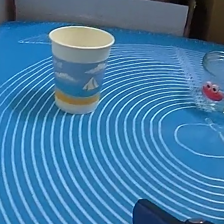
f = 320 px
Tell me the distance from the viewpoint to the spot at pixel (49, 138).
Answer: 32.2 centimetres
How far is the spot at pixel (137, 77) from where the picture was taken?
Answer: 46.7 centimetres
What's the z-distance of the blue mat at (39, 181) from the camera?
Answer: 27.1 centimetres
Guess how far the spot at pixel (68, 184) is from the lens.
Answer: 27.3 centimetres
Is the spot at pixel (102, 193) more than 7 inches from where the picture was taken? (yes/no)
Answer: yes
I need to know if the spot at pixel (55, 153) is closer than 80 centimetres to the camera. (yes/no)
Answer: yes
